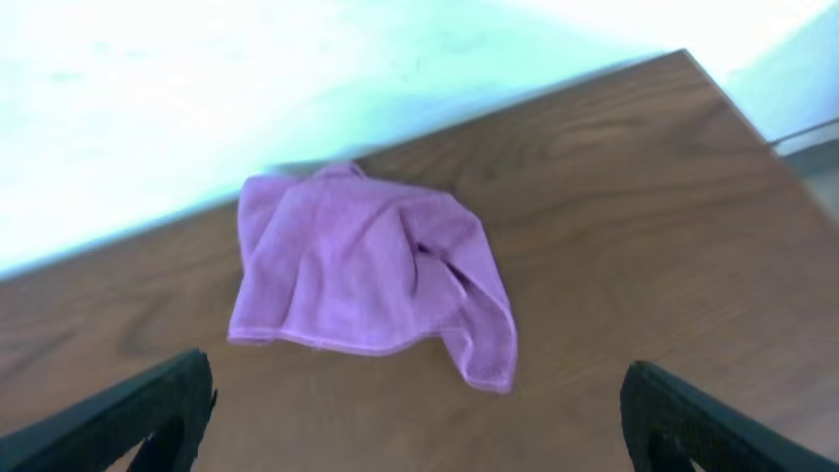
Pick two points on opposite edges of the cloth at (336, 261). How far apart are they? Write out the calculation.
Real span ≈ 20.9 cm
Endpoints: (240, 243), (505, 293)
Apparent span = √((505 - 240)² + (293 - 243)²) = 270 px
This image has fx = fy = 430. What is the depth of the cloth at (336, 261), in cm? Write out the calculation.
Distance = focal length · real span / apparent span = 430 · 20.9 / 270 = 33.3 cm
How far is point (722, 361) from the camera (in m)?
0.298
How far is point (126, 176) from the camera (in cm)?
32.6
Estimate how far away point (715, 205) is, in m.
0.345
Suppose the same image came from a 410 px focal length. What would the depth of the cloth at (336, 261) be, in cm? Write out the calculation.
Distance = focal length · real span / apparent span = 410 · 20.9 / 270 = 31.7 cm
